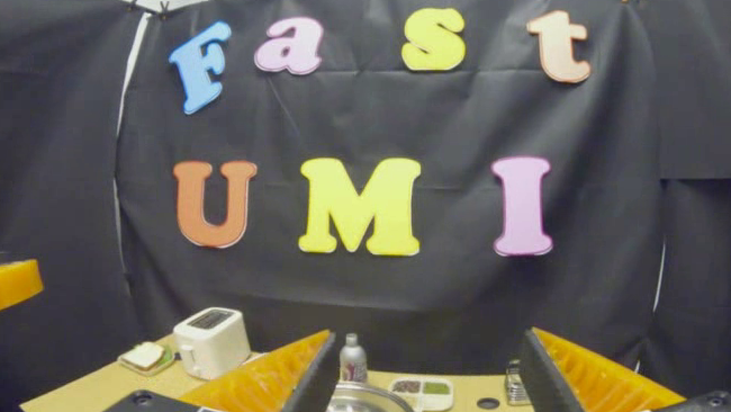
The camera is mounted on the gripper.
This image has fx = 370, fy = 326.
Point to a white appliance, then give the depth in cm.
(209, 341), 78.7 cm

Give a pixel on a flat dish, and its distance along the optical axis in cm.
(145, 357), 81.9 cm

